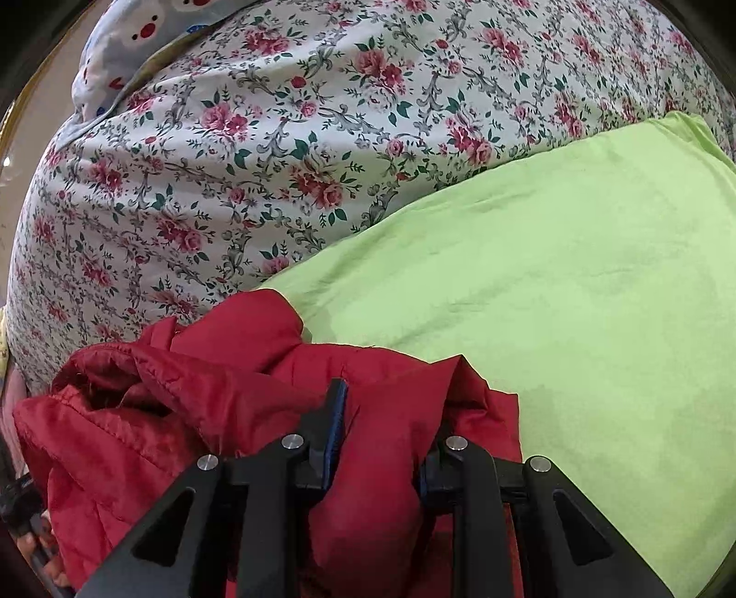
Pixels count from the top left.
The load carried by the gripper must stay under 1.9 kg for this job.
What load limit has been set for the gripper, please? Under 1.9 kg.
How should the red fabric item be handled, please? Grip gently and avoid snagging the fabric.
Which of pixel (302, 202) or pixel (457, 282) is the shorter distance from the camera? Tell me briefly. Depth-wise, of pixel (302, 202) and pixel (457, 282), the nearer is pixel (457, 282).
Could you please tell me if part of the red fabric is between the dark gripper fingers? Yes, a fold of the red fabric is between the dark gripper fingers.
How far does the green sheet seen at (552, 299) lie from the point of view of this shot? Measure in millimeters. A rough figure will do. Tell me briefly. The green sheet seen at (552, 299) sits 148 mm from the camera.
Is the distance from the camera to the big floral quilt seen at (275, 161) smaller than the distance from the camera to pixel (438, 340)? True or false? False
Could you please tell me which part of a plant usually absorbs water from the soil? The roots usually absorb water from the soil.
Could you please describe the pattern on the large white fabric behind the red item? It has a floral pattern of pink and red flowers with green leaves and grey scrolls.
